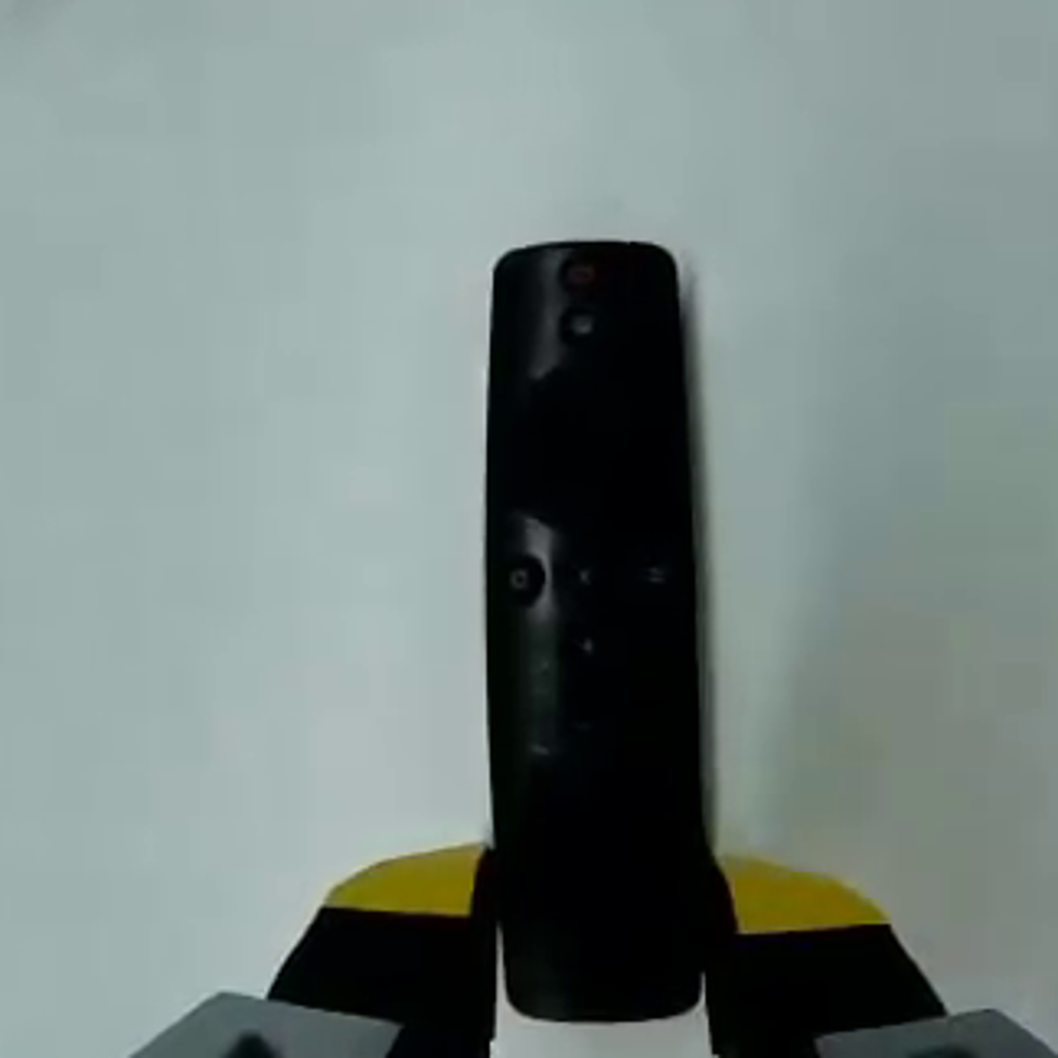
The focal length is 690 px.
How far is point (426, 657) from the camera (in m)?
0.131
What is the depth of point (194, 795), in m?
0.127
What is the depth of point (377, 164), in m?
0.154
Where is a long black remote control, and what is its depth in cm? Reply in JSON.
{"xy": [602, 863], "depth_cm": 10.5}
